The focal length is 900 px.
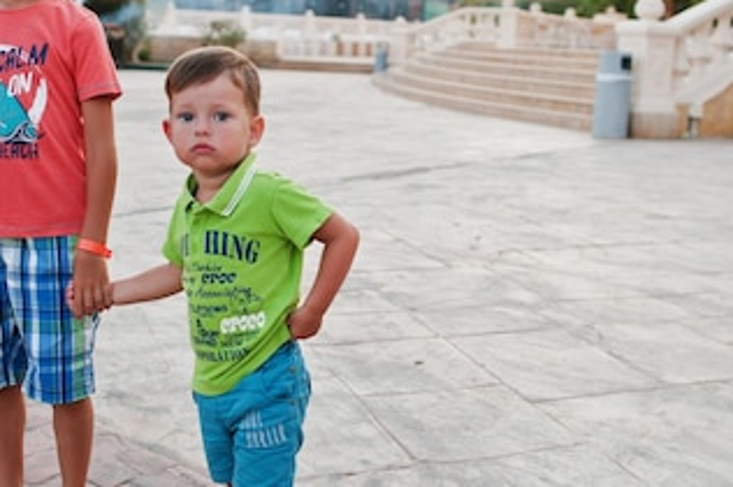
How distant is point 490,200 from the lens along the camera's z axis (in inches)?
286

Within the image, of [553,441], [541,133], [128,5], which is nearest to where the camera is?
[553,441]

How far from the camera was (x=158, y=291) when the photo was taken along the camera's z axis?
6.83 ft

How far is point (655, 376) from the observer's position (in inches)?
143

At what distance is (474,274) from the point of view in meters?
5.06

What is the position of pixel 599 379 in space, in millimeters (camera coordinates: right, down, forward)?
(932, 540, 3589)

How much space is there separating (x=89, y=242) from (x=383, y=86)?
716 inches

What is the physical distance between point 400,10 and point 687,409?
33.1 m

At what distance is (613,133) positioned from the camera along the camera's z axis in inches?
464

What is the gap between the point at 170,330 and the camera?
4.08m

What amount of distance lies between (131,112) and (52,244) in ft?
37.2

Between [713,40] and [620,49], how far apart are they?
4.30 feet

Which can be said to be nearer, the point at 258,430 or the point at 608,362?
the point at 258,430

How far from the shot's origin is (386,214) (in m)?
6.55

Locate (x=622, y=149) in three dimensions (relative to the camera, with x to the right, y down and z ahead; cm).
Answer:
(309, -114, 1075)

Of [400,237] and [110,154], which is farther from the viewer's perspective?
[400,237]

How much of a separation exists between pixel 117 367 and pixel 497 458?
5.24ft

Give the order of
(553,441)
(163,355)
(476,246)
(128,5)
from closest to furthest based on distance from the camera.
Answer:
1. (553,441)
2. (163,355)
3. (476,246)
4. (128,5)

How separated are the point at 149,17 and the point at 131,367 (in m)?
22.5

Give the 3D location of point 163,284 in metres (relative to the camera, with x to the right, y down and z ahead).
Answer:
(-0.47, 0.09, 2.07)

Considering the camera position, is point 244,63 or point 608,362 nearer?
point 244,63

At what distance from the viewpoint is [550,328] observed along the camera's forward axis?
13.7ft

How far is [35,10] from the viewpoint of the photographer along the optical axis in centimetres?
217
